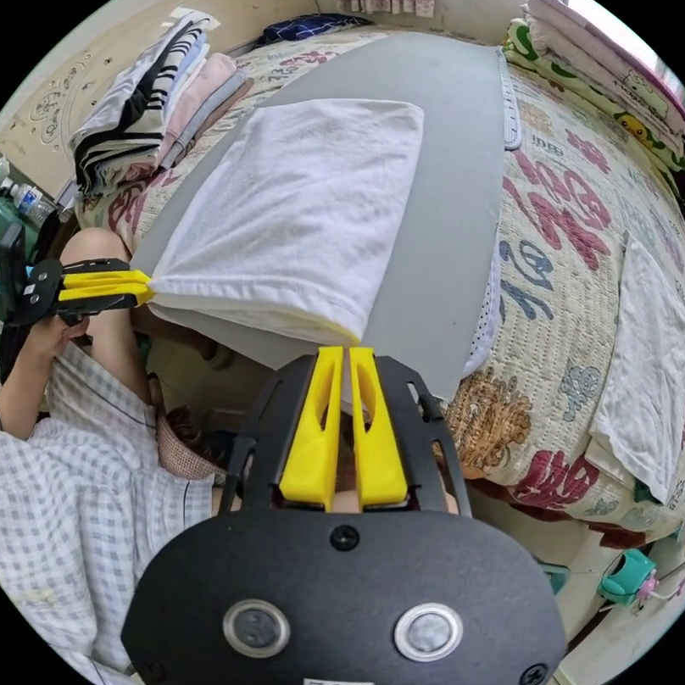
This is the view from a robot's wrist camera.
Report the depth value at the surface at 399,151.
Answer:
About 28.9 centimeters.
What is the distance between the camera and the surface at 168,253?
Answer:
30.4 centimeters from the camera.
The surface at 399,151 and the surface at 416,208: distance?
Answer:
Approximately 10.7 centimeters.
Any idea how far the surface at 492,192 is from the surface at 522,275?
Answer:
They're about 14.3 centimeters apart.
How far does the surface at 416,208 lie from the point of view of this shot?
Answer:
Approximately 28.8 centimeters.
